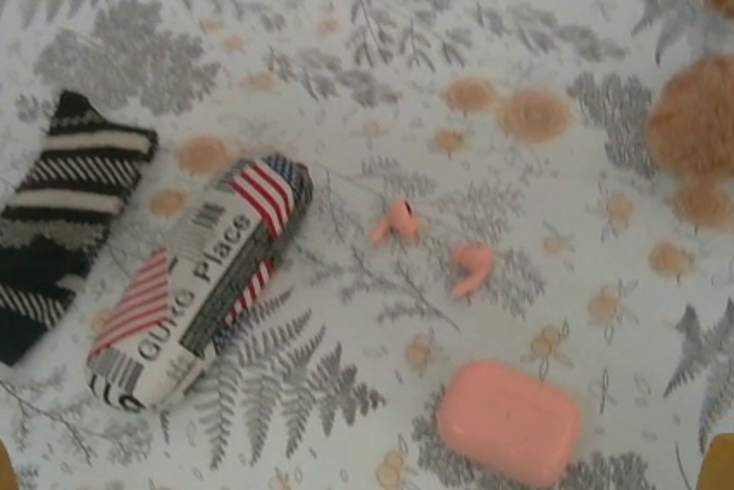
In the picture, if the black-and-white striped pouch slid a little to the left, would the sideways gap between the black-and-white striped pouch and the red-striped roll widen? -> Yes
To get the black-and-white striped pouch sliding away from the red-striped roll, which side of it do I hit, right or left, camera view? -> Right
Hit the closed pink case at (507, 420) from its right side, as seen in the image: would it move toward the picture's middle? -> Yes
